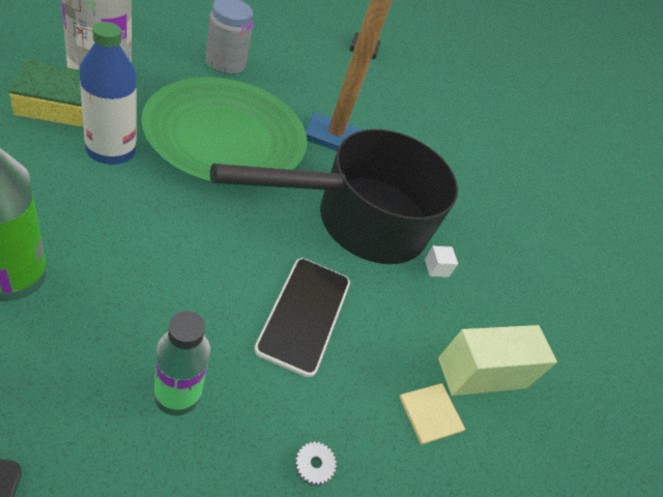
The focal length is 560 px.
(1) Report the point-to-point distance between the bottle @ [181, 364] and the pot @ [381, 180]. [metres]
Solution: The bottle @ [181, 364] and the pot @ [381, 180] are 0.474 metres apart.
(2) Give the 3D distance separating the gear @ [309, 470] and the spot at [470, 118]. [metres]
Solution: Measured point to point, the gear @ [309, 470] and the spot at [470, 118] are 0.742 metres apart.
(3) quick check: the bottle @ [181, 364] or the pot @ [381, 180] closer to cam?
Solution: Between the pot @ [381, 180] and the bottle @ [181, 364], the nearer to the camera turns out to be the bottle.
(4) If I'm looking through this camera, how far away is the gear @ [309, 470], in metres?
Solution: Looking through the camera, the gear @ [309, 470] is about 0.542 metres away.
(5) Quick one: depth of the spot at [254, 148], in metres?
Solution: Relative to the camera, the spot at [254, 148] sits at a depth of 0.826 metres.
